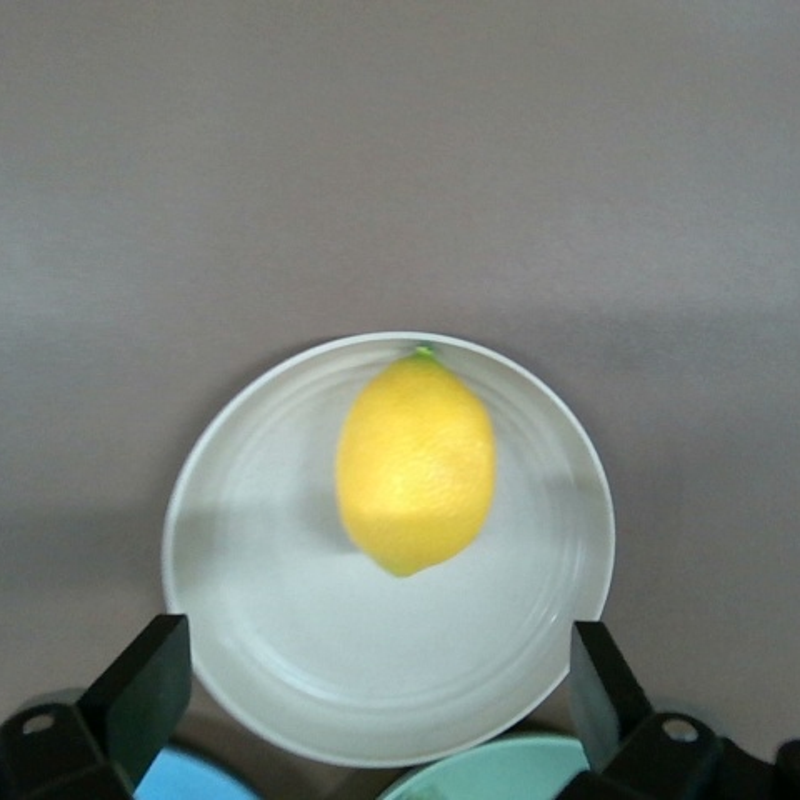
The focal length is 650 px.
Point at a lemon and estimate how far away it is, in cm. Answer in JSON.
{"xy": [414, 457], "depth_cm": 23.2}
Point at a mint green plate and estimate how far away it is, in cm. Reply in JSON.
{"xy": [534, 765], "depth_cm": 31.3}
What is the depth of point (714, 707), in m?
0.34
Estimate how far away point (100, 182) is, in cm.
26.6
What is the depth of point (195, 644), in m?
0.27
